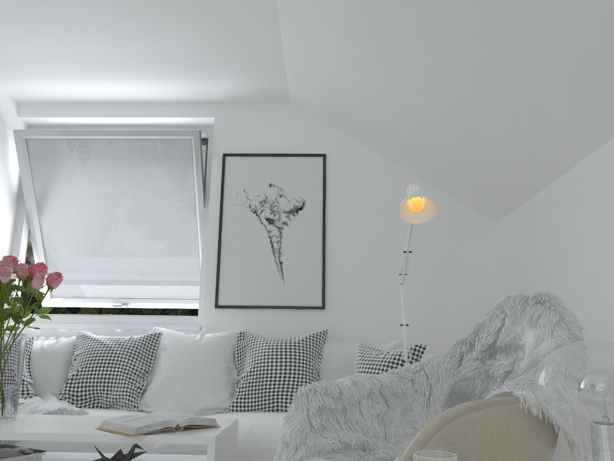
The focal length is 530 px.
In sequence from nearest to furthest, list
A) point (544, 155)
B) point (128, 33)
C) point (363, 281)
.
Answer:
1. point (544, 155)
2. point (128, 33)
3. point (363, 281)

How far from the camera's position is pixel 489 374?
1673 millimetres

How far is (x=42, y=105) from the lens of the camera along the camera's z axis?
12.6 feet

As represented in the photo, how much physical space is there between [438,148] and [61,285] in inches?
115

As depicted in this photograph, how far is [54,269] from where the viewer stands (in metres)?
4.00

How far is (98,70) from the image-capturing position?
3.37 meters

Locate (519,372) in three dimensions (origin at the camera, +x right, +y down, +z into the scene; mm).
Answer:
(618, 412, 1545)

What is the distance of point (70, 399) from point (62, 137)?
71.2 inches

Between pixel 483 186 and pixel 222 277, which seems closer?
pixel 483 186

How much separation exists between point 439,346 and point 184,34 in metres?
2.43

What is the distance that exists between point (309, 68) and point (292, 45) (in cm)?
18

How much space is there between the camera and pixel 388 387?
1.75 metres

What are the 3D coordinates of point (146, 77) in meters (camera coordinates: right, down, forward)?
(-1.04, -0.99, 3.45)

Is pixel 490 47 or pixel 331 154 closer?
pixel 490 47

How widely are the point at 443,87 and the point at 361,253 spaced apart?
1356 mm

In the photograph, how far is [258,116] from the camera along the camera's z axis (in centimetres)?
378

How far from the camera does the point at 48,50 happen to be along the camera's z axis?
10.3ft

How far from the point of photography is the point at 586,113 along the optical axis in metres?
2.10

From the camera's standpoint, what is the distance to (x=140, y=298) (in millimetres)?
4047

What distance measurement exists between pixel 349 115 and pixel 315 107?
312mm

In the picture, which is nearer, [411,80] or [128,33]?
[411,80]

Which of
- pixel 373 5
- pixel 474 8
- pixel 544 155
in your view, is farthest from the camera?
pixel 544 155

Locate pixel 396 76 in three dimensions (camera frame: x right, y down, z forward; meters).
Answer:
(0.45, -0.77, 2.66)
